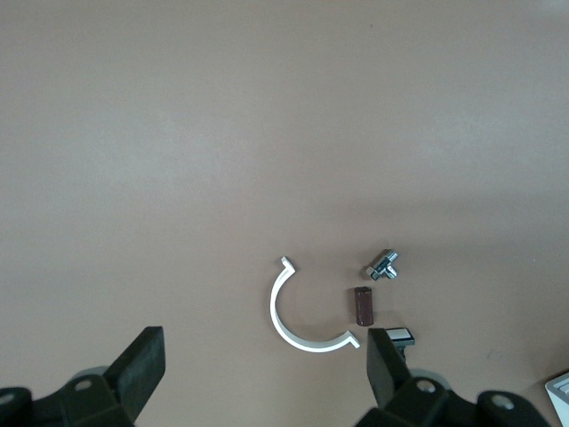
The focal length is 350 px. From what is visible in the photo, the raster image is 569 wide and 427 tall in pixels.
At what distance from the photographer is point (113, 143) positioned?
22.22 inches

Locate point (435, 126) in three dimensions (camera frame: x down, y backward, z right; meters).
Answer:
(-0.150, -0.568, 0.245)

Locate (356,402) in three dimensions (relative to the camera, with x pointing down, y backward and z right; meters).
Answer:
(0.336, -0.622, 0.126)

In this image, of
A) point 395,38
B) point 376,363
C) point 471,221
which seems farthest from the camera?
point 471,221

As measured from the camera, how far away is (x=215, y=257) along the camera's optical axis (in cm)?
58.8

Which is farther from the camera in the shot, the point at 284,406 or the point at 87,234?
the point at 284,406

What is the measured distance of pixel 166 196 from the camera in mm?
575

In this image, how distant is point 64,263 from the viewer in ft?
1.924

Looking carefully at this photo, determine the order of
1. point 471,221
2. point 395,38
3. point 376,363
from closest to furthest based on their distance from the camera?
point 376,363 < point 395,38 < point 471,221

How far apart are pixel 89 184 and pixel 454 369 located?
0.715m

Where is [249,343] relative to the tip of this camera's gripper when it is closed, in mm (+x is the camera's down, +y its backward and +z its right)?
(161, -442, -57)

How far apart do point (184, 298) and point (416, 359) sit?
42.6 cm

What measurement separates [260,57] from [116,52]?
0.759 ft

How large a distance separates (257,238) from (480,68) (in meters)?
0.462

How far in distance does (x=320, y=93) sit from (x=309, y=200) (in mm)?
175

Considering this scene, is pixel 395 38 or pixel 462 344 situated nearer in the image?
pixel 395 38

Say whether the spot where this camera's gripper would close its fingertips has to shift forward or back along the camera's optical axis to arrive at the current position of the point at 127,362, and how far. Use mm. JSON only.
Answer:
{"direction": "back", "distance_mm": 46}

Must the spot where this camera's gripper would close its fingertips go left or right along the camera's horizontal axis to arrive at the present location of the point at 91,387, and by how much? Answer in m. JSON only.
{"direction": "left", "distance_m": 0.049}

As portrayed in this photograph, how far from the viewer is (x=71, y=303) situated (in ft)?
1.951

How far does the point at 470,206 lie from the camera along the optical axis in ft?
1.915

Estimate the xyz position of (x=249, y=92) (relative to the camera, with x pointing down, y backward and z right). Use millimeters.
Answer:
(-203, -558, -62)

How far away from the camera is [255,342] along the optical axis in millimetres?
607

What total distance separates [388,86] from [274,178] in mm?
239

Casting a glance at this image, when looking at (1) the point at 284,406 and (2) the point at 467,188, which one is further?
(1) the point at 284,406

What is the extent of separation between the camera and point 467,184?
0.580 m

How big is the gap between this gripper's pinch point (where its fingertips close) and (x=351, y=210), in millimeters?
440

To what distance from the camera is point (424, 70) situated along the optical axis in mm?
557
